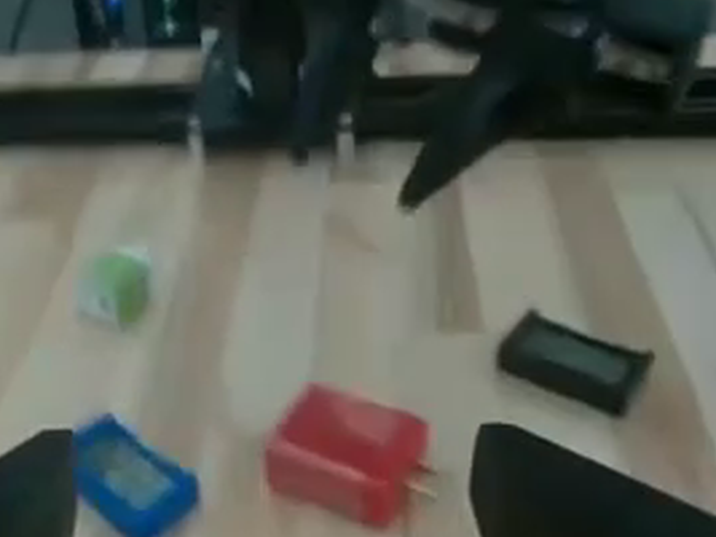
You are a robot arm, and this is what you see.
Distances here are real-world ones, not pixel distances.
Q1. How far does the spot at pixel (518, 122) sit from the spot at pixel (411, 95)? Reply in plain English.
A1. roughly 12.8 inches

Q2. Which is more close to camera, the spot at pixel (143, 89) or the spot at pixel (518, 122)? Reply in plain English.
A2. The spot at pixel (518, 122) is in front.

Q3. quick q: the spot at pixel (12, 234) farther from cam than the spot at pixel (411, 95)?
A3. no

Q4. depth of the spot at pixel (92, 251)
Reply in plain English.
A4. Its depth is about 21.3 inches.

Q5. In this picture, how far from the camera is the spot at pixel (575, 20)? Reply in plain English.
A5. Estimated at 13.1 inches.

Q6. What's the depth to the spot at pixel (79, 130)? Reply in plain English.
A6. 26.0 inches or so.

